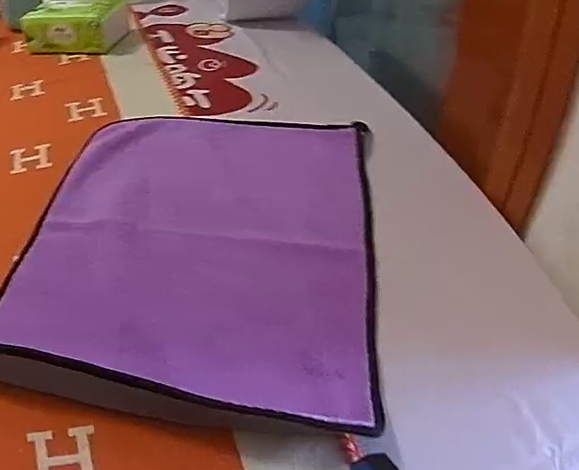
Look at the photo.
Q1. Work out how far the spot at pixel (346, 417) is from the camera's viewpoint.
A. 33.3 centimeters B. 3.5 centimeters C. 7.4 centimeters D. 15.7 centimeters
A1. A. 33.3 centimeters

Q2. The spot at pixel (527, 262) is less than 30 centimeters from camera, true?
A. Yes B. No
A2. B. No

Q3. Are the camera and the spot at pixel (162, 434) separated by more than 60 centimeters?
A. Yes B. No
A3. B. No

